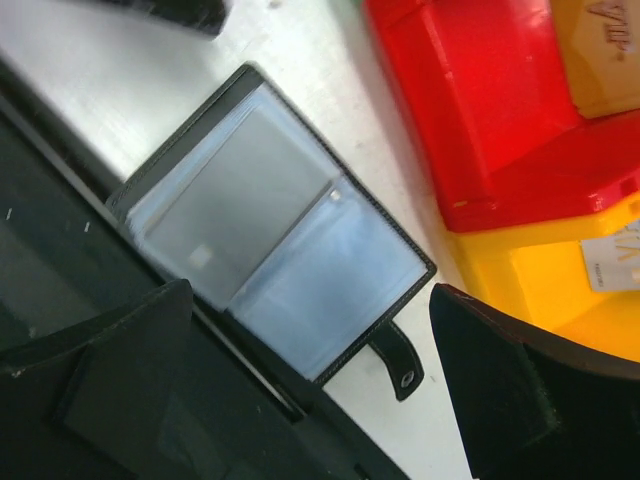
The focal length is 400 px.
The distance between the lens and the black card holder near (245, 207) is 7.9 inches.
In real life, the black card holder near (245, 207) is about 7.1 inches long.
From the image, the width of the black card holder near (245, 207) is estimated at 4.4 inches.
